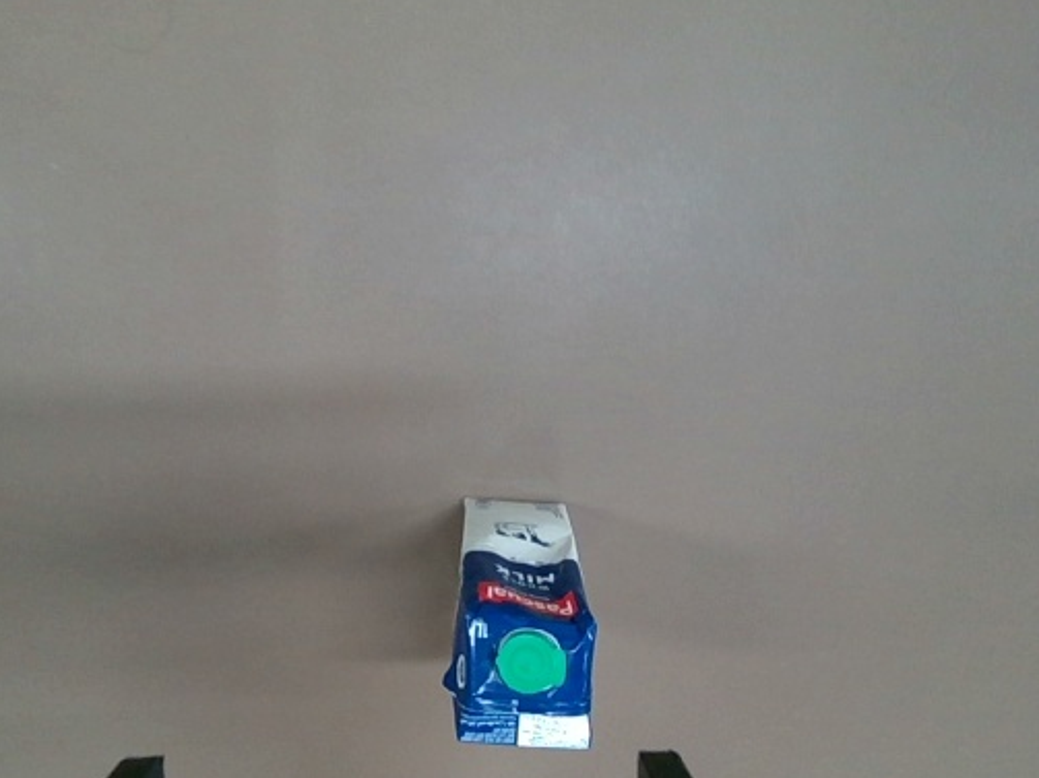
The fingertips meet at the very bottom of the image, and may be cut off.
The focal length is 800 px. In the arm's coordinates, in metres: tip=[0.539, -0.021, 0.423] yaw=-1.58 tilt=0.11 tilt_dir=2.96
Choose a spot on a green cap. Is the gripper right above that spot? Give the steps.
Green cap: pixel (529, 659)
Going straight down, the gripper lands at: (445, 426)
Gap right in the image ~ 0.047 m
Gap up in the image ~ -0.087 m
Image right, in the arm's axes = (cos(yaw), sin(yaw)) = (cos(-1.58), sin(-1.58)) = (-0.009, -1.000)
Image up, in the arm's axes = (-sin(yaw), cos(yaw)) = (1.000, -0.009)
Move = gap right * image right + gap up * image up = 0.047 * (-0.009, -1.000) + (-0.087) * (1.000, -0.009) = (-0.087, -0.046) m
Target = tip + move = (0.539, -0.021) + (-0.087, -0.046) = (0.452, -0.067) m
Length of the move = sqrt((-0.087)**2 + (-0.046)**2) = 0.098 m
Lined up (within 0.02 m)? 0.098 >= 0.02, so no
